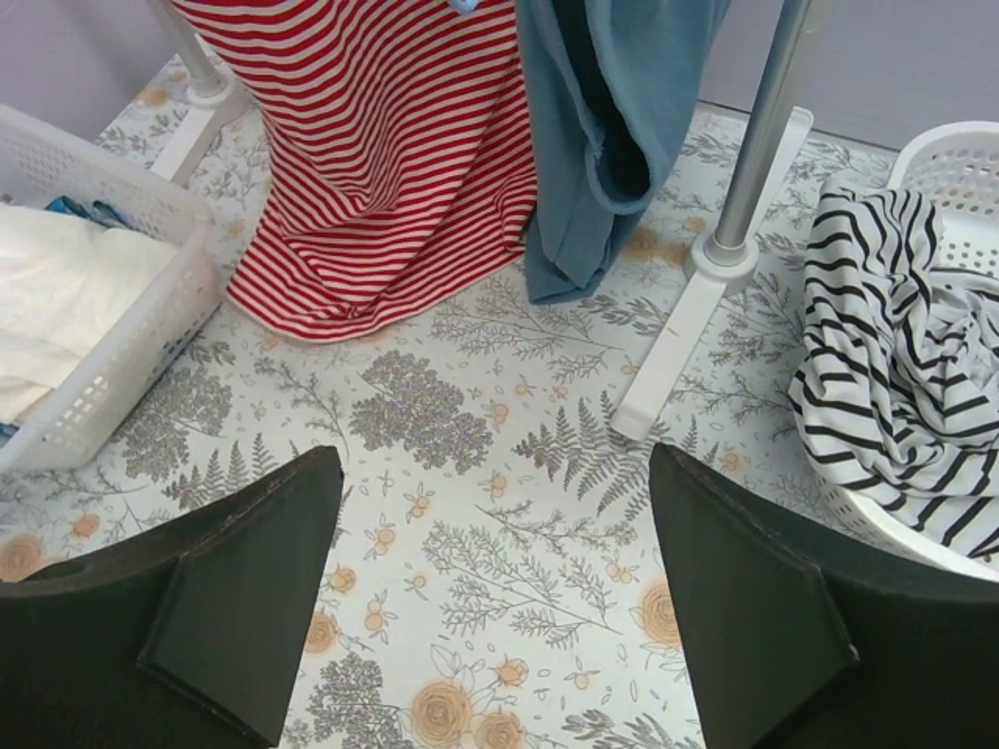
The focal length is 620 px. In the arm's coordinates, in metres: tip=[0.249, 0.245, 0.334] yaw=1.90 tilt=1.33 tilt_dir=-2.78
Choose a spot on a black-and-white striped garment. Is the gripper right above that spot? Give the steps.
Black-and-white striped garment: pixel (913, 451)
Spot straight below the gripper: (545, 606)
Error right in the image ≈ 0.247 m
Error up in the image ≈ 0.088 m
Image right, in the arm's axes = (cos(yaw), sin(yaw)) = (cos(1.90), sin(1.90)) = (-0.323, 0.946)
Image up, in the arm's axes = (-sin(yaw), cos(yaw)) = (-0.946, -0.323)
Move = error right × image right + error up × image up = 0.247 × (-0.323, 0.946) + 0.088 × (-0.946, -0.323) = (-0.163, 0.205) m
Target = tip + move = (0.249, 0.245) + (-0.163, 0.205) = (0.086, 0.450) m
Length of the move = √((-0.163)² + 0.205²) = 0.262 m
Lined up (within 0.02 m)? 0.262 ≥ 0.02, so no
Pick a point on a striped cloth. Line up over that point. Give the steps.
Striped cloth: pixel (394, 102)
Spot straight below the gripper: (545, 606)
Error right in the image ≈ -0.095 m
Error up in the image ≈ 0.328 m
Image right, in the arm's axes = (cos(yaw), sin(yaw)) = (cos(1.90), sin(1.90)) = (-0.323, 0.946)
Image up, in the arm's axes = (-sin(yaw), cos(yaw)) = (-0.946, -0.323)
Move = error right × image right + error up × image up = -0.095 × (-0.323, 0.946) + 0.328 × (-0.946, -0.323) = (-0.280, -0.196) m
Target = tip + move = (0.249, 0.245) + (-0.280, -0.196) = (-0.031, 0.049) m
Length of the move = √((-0.280)² + (-0.196)²) = 0.342 m
Lined up already (within 0.02 m)? 0.342 ≥ 0.02, so no
